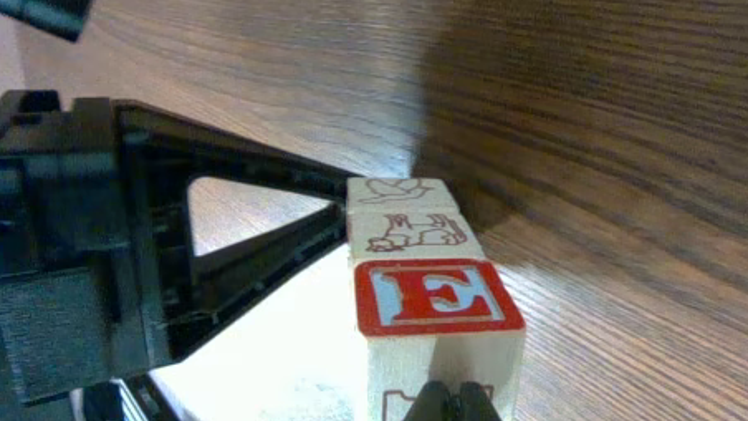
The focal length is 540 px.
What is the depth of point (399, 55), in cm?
18.1
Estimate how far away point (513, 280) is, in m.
0.164
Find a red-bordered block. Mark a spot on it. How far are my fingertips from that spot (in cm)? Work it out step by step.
Where the fingertips would meet: at (447, 408), depth ≈ 9.5 cm
Red-bordered block: at (422, 295), depth ≈ 10.9 cm
Forward = object depth − fingertip depth = 10.9 − 9.5 = 1.4 cm
Right of the fingertips ≈ -0.5 cm
Down from the fingertips ≈ -1.8 cm
Distance = √(forward² + right² + down²) = √(1.4² + (-0.5)² + (-1.8)²) = 2.3 cm
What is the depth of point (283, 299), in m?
0.278
